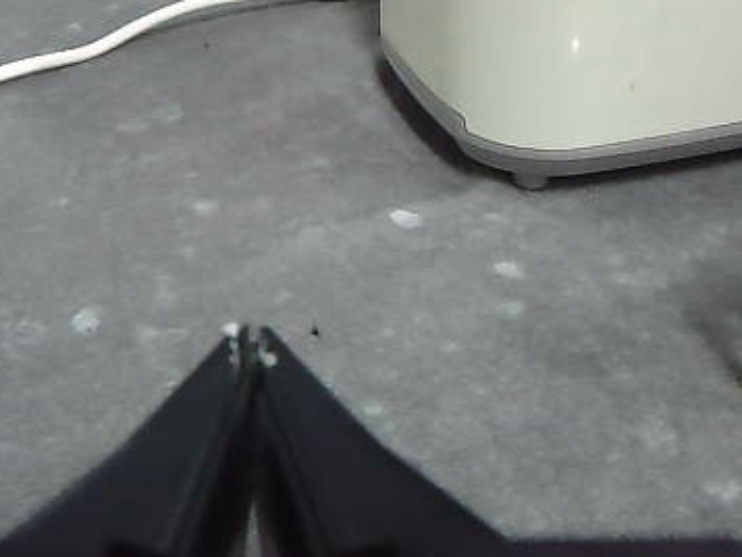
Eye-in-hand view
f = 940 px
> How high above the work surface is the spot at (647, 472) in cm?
Measured up from the work surface, the spot at (647, 472) is at 0.0 centimetres.
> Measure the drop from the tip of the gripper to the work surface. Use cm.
The fingertips are 12.0 centimetres off the work surface.
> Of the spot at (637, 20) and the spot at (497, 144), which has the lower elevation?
The one that's lower is the spot at (497, 144).
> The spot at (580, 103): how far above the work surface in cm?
The spot at (580, 103) is 4.2 centimetres above the work surface.
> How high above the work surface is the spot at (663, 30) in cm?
The spot at (663, 30) is 6.7 centimetres above the work surface.
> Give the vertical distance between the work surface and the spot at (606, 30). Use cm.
Relative to the work surface, the height of the spot at (606, 30) is 7.0 centimetres.
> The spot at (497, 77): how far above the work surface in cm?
Measured up from the work surface, the spot at (497, 77) is at 5.1 centimetres.
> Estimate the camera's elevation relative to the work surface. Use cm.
The camera is 21.3 centimetres above the work surface.
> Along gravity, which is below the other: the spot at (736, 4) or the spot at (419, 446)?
The one that's lower is the spot at (419, 446).
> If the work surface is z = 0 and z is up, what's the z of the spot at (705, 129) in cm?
Measured up from the work surface, the spot at (705, 129) is at 2.3 centimetres.
